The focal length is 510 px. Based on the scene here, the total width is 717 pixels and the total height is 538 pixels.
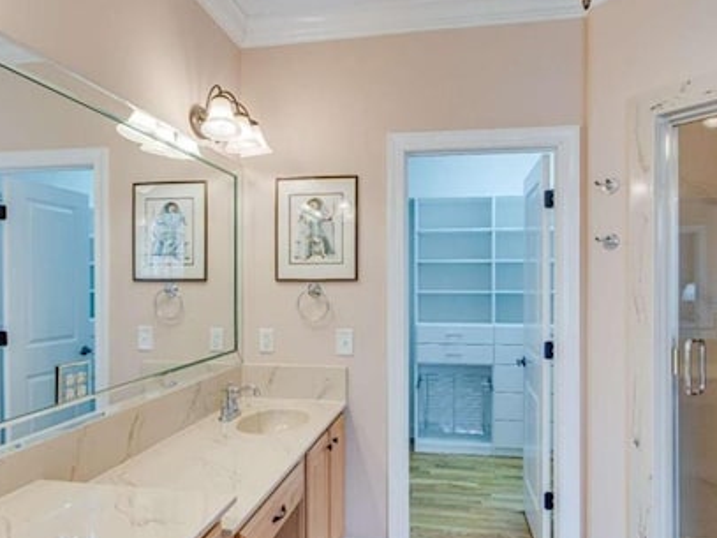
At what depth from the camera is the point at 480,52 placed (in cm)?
240

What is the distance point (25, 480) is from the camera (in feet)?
4.00

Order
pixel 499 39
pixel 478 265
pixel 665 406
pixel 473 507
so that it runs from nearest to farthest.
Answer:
1. pixel 665 406
2. pixel 499 39
3. pixel 473 507
4. pixel 478 265

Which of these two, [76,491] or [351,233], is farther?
[351,233]

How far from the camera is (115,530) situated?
3.33ft

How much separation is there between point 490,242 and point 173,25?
310cm

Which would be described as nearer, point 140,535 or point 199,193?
point 140,535

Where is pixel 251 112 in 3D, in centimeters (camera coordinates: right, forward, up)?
(-55, 259, 79)

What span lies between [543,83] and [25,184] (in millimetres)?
2082

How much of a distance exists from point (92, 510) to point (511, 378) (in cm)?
339

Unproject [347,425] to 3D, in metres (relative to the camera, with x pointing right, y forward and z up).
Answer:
(-0.05, 2.42, -0.77)

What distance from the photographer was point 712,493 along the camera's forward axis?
2.03 meters

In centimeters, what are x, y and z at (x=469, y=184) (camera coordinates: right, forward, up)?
(95, 438, 72)

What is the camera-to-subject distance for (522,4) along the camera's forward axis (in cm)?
232

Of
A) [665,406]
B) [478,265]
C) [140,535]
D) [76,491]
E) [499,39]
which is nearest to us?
[140,535]

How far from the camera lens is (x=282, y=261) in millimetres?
2510

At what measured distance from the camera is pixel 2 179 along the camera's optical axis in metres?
1.24

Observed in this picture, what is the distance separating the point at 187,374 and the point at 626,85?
2.14m

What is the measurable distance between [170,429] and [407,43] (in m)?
2.00

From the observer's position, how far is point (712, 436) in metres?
2.02

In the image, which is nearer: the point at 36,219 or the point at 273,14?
the point at 36,219

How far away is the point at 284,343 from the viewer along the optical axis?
2.50 metres

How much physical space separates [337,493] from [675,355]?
1.52 metres
